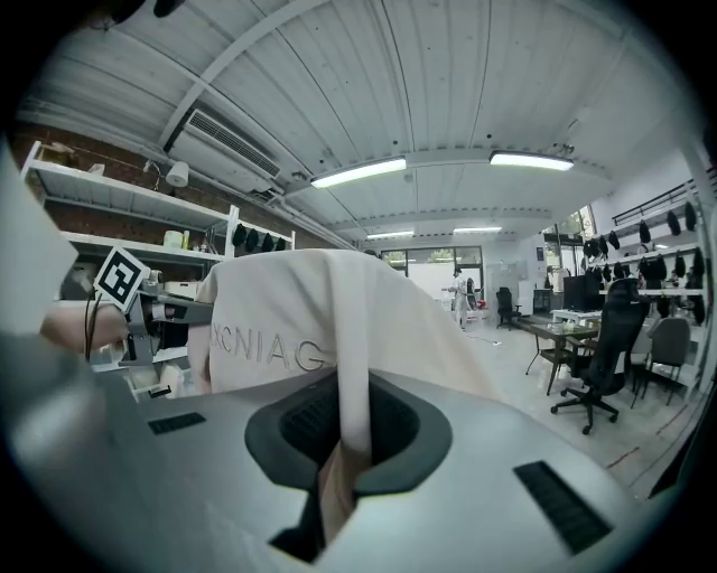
measured depth of the point at column 278, row 222 = 293 centimeters.
the point at column 484, row 279 → the point at column 308, row 241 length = 490 centimeters.
depth to the point at column 454, row 158 = 165 centimeters.
the point at column 242, row 163 distance to camera = 155 centimeters.
the point at column 484, row 279 or the point at column 280, row 177 farther away = The point at column 484, row 279.
farther one between the point at column 308, row 241 and the point at column 433, row 188 = The point at column 308, row 241.
